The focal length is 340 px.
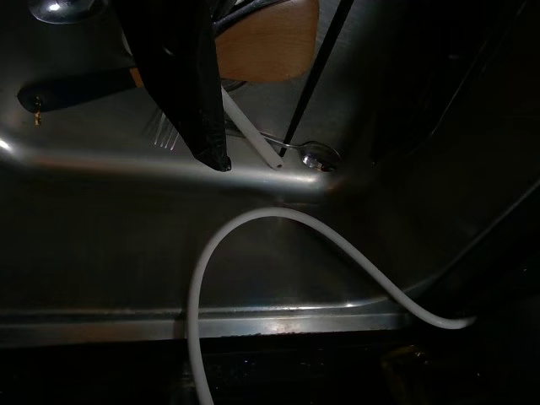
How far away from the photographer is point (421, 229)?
1.218 ft

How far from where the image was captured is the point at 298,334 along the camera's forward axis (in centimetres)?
36.3

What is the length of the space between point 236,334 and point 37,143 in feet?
0.978

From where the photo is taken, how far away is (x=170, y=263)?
1.132 ft

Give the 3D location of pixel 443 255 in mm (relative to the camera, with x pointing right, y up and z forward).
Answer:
(184, -50, 352)

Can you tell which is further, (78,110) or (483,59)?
(78,110)

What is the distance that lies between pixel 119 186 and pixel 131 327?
0.540 feet

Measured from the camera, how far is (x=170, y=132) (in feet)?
1.289

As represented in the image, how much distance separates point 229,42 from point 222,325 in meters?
0.282

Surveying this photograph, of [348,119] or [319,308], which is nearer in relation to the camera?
[319,308]

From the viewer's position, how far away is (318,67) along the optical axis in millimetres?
382

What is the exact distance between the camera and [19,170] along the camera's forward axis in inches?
14.04

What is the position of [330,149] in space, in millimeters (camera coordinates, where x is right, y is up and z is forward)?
(83, 80, 458)

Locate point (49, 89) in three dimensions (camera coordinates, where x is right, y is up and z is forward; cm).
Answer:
(-22.4, 12.0, 33.8)

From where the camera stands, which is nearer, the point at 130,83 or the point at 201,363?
the point at 201,363

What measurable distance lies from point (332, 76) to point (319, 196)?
0.501 feet

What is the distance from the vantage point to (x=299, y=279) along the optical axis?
37.9 cm

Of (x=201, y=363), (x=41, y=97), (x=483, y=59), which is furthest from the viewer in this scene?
(x=41, y=97)

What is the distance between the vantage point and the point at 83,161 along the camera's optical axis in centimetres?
38.4

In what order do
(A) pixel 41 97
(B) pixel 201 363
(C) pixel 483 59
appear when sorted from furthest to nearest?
(A) pixel 41 97 → (B) pixel 201 363 → (C) pixel 483 59

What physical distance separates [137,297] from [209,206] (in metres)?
0.137

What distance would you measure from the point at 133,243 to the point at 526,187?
0.370m

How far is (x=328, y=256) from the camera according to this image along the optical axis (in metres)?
0.409
